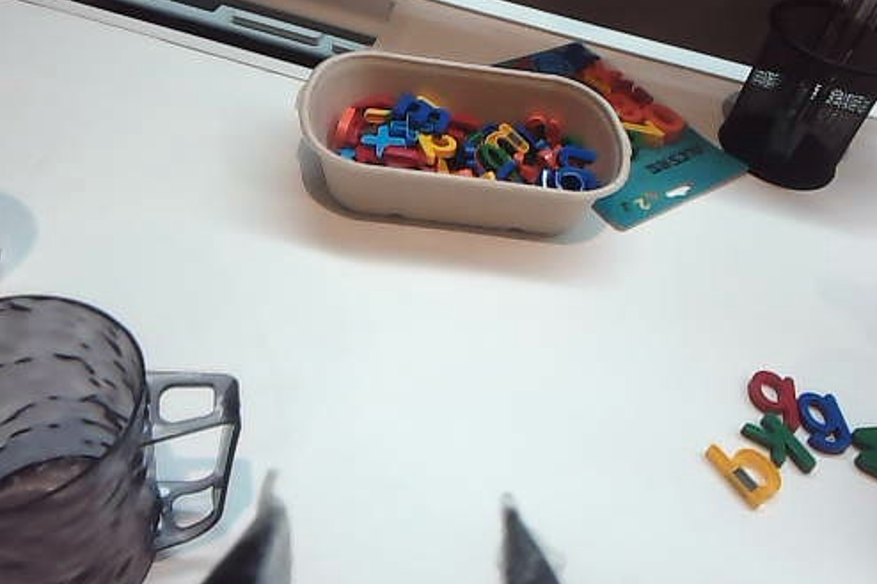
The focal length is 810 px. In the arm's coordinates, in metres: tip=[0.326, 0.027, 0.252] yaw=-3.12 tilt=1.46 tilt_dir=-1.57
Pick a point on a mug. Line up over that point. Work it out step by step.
Mug: at (36, 464)
Going straight down, the gripper lands: below the image
Gap right in the image ≈ -0.124 m
Gap up in the image ≈ 0.128 m
Image right, in the arm's axes = (cos(yaw), sin(yaw)) = (cos(-3.12), sin(-3.12)) = (-1.000, -0.022)
Image up, in the arm's axes = (-sin(yaw), cos(yaw)) = (0.022, -1.000)
Move = gap right × image right + gap up × image up = -0.124 × (-1.000, -0.022) + 0.128 × (0.022, -1.000) = (0.127, -0.125) m
Target = tip + move = (0.326, 0.027) + (0.127, -0.125) = (0.453, -0.098) m
Distance to move = √(0.127² + (-0.125)²) = 0.178 m
Lined up already (within 0.02 m)? 0.178 ≥ 0.02, so no
